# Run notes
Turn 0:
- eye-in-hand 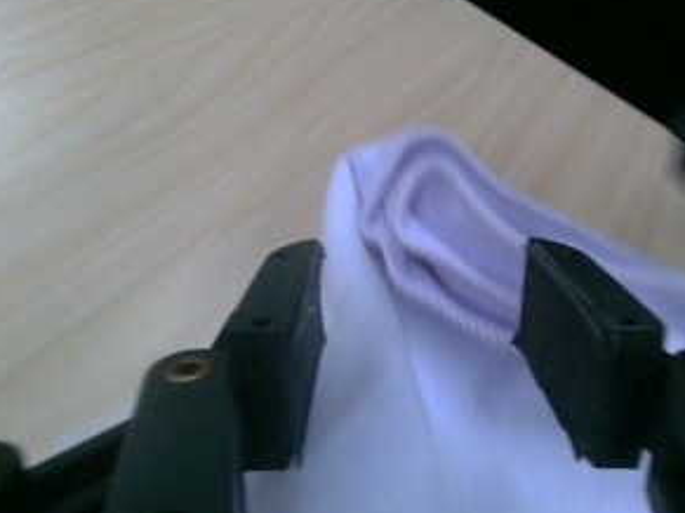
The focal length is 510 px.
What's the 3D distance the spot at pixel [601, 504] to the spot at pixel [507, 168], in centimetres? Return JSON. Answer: {"answer_cm": 17.5}
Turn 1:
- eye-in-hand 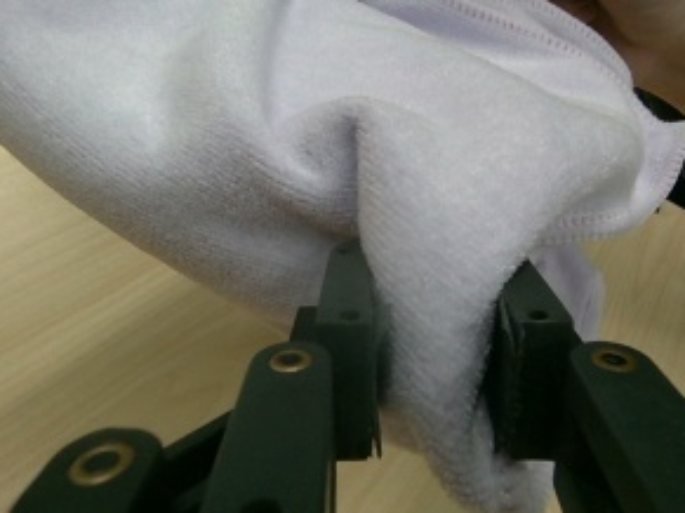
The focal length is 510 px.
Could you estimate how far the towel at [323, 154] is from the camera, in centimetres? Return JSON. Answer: {"answer_cm": 10.2}
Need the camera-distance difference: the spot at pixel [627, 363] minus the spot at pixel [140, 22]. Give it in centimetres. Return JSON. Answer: {"answer_cm": -6.8}
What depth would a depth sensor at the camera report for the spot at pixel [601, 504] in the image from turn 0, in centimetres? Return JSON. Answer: {"answer_cm": 18.5}
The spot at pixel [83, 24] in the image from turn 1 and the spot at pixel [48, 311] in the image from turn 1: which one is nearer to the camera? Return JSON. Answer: {"answer": "spot at pixel [83, 24] in the image from turn 1"}
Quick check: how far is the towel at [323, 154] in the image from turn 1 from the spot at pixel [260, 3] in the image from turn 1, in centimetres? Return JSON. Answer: {"answer_cm": 5.8}
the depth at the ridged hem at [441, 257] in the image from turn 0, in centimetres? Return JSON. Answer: {"answer_cm": 22.5}
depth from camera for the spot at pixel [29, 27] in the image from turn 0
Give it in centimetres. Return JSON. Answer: {"answer_cm": 25.0}
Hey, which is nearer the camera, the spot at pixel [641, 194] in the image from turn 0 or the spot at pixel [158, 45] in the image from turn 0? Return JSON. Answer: {"answer": "spot at pixel [158, 45] in the image from turn 0"}
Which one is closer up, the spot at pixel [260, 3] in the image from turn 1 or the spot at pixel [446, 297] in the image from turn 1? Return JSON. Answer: {"answer": "spot at pixel [446, 297] in the image from turn 1"}
